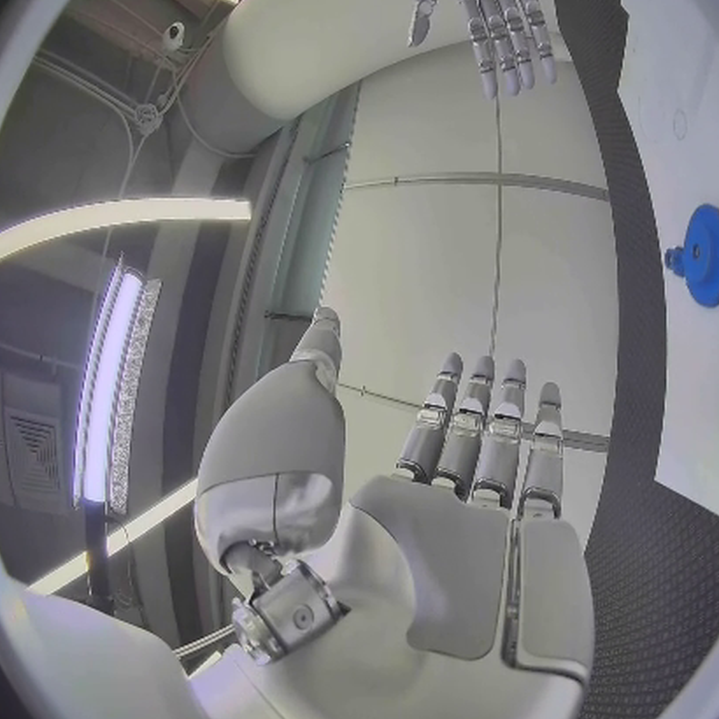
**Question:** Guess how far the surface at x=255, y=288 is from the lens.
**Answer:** 147.0 cm or so.

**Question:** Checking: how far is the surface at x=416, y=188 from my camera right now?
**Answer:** 100.8 cm from the camera.

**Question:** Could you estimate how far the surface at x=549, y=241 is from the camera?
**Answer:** I'd say 71.0 cm.

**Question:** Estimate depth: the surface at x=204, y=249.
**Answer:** Close to 148.5 cm.

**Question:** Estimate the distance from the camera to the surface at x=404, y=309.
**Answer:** Somewhere near 102.4 cm.

